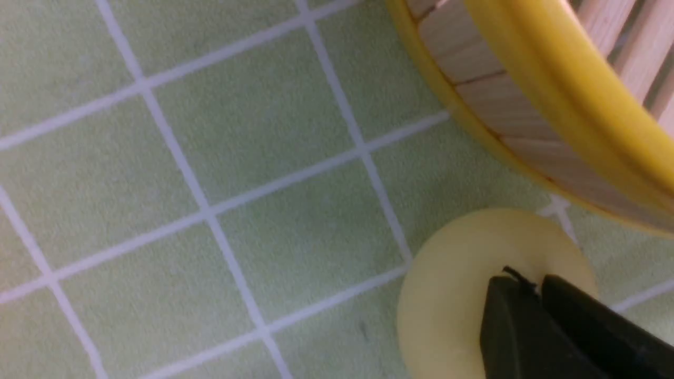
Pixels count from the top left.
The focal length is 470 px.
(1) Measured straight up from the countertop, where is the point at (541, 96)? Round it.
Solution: 6 centimetres
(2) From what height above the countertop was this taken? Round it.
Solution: 14 centimetres
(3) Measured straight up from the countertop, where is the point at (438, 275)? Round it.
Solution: 2 centimetres
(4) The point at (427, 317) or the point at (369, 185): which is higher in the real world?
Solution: the point at (427, 317)
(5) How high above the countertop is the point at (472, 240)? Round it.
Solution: 2 centimetres
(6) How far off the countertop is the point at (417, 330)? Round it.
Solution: 2 centimetres
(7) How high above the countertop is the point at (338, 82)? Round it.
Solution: 0 centimetres
